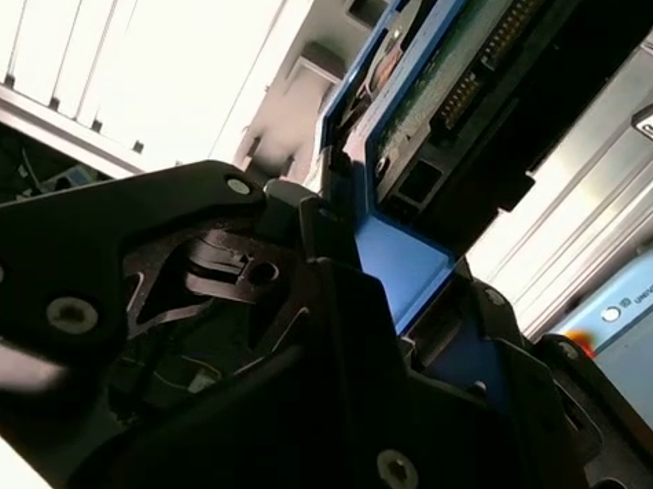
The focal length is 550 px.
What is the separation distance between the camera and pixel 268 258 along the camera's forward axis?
0.111m

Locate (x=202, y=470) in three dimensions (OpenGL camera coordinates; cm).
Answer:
(-1.4, -2.6, -6.3)

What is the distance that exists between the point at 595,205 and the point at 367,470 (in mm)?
498

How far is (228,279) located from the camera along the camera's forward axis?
0.110 meters

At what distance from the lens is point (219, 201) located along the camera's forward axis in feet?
0.339

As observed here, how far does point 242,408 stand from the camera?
7.3 cm

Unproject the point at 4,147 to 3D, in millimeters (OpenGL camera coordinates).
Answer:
(-828, 250, -1413)

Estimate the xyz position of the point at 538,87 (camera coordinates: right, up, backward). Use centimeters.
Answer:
(4.5, 3.3, -11.3)

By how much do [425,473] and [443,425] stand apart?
1.6cm

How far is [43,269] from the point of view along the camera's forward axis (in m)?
0.073

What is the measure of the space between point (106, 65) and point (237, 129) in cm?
12.0

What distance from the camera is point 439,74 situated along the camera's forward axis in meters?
0.138

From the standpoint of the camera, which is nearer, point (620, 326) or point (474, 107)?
point (474, 107)

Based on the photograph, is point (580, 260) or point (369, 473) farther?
point (580, 260)

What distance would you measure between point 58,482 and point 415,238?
0.088 m

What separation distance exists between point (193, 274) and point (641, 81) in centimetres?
45.6

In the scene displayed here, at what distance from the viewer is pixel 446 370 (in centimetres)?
11.8

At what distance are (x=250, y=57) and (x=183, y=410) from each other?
0.421m

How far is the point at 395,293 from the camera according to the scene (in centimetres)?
13.4

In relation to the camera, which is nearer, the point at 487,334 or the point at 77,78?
the point at 487,334

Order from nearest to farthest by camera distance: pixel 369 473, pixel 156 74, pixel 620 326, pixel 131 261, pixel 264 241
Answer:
pixel 369 473
pixel 131 261
pixel 264 241
pixel 156 74
pixel 620 326

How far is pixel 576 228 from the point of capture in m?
0.509

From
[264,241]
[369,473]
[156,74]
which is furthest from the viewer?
[156,74]
